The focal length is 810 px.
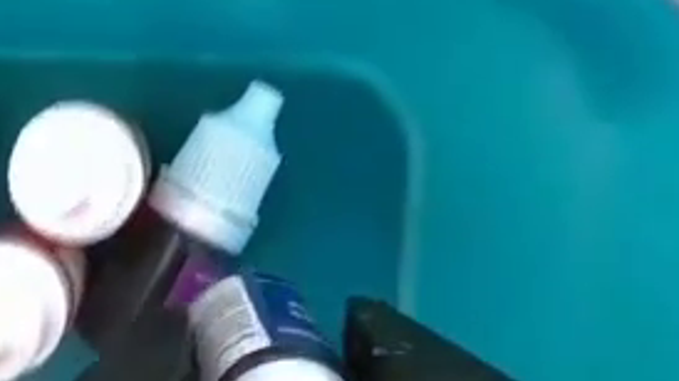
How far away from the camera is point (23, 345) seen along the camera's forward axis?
0.308 ft

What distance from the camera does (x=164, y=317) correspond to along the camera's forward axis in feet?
0.314

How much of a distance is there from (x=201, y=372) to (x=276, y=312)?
12 millimetres

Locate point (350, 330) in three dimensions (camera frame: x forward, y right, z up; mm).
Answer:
(101, 1, -17)

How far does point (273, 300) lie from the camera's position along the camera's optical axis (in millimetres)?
104

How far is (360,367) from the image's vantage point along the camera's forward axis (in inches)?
3.84

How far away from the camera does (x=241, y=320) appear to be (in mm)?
98

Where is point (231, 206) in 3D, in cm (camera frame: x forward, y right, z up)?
(11.8, -1.6, -0.2)

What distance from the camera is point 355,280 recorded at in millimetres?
151

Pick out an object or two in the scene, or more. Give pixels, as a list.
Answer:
- purple-labelled food coloring bottle (197, 273)

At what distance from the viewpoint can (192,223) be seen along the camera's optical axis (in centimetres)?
11.6

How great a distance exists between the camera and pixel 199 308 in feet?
0.350
